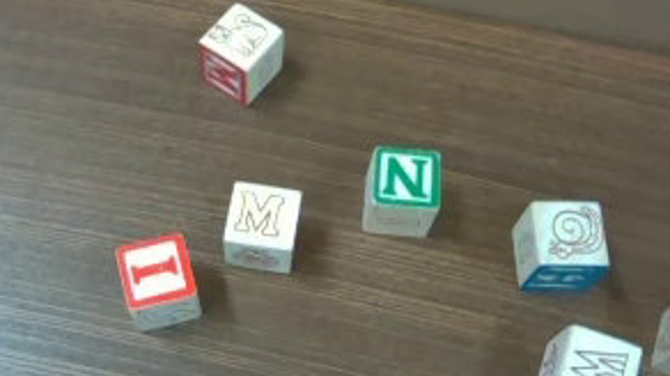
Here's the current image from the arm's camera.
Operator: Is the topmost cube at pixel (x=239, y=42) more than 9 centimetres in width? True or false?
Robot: false
